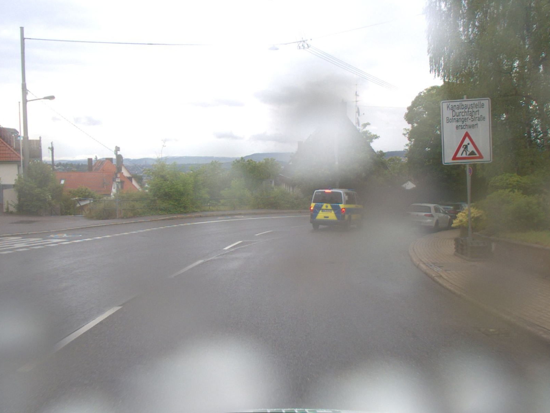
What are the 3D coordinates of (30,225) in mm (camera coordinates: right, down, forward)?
(-11327, 826, 25539)

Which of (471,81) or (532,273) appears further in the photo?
(471,81)

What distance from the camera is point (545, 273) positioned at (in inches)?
411

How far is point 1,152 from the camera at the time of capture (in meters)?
50.8

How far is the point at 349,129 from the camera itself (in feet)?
162

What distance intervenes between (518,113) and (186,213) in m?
19.8

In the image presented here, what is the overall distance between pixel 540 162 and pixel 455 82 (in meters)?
6.35

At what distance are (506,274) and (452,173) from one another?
48.8 meters

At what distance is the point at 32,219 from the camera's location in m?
30.2

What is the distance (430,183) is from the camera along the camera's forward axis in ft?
203

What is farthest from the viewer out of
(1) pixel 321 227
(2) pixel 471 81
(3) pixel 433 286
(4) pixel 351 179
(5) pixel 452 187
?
(5) pixel 452 187

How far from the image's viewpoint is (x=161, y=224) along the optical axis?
2768 cm

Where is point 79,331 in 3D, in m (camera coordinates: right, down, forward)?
(-2.25, 1.38, 6.37)

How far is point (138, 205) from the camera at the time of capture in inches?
1223

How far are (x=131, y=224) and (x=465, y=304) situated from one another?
2002 cm

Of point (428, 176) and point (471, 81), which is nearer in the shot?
point (471, 81)

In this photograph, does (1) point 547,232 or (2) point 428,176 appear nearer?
(1) point 547,232

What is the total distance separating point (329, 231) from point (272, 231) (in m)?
3.02

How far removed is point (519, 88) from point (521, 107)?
8.86 ft

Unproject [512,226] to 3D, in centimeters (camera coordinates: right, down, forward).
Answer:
(645, 52, 1519)

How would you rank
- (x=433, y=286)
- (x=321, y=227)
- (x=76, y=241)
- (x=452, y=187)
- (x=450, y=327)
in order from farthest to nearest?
(x=452, y=187) > (x=321, y=227) > (x=76, y=241) > (x=433, y=286) > (x=450, y=327)

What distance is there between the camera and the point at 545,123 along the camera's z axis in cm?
2968

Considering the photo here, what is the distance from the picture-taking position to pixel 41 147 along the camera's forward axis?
59164 millimetres
